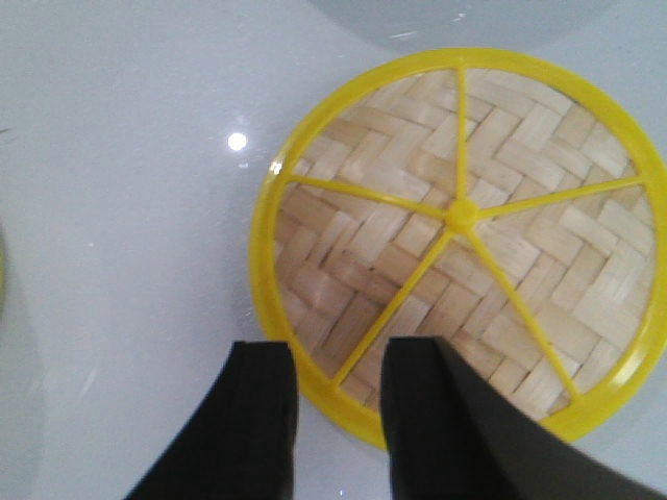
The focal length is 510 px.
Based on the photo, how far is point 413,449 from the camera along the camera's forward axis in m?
0.081

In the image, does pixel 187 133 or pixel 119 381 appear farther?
pixel 187 133

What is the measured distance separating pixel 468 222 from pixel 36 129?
283mm

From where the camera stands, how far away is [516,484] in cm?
6.6

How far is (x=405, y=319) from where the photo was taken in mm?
245

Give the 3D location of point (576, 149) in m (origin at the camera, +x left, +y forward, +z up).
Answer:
(-0.125, 0.263, 0.045)

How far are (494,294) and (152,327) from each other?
0.617ft

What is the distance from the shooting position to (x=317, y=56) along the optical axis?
13.00 inches

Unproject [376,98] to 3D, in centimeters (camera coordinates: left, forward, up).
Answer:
(-2.6, 28.9, 7.9)

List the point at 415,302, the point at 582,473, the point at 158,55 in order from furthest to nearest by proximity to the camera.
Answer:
the point at 158,55 > the point at 415,302 > the point at 582,473

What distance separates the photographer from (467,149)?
0.262 metres

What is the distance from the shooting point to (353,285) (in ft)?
0.833

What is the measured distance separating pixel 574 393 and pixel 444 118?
149 mm

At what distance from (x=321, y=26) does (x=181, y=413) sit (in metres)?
0.251

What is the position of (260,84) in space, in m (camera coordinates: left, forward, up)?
(0.045, 0.330, 0.098)

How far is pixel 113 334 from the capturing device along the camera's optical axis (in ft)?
0.973

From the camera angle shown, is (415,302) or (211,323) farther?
(211,323)

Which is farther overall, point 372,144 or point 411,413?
point 372,144

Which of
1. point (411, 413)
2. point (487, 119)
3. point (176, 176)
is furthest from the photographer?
point (176, 176)

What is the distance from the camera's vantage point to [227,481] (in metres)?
0.071

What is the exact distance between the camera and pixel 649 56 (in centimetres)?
30.3

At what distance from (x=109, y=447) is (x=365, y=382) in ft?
0.479

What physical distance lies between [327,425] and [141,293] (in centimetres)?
13.1
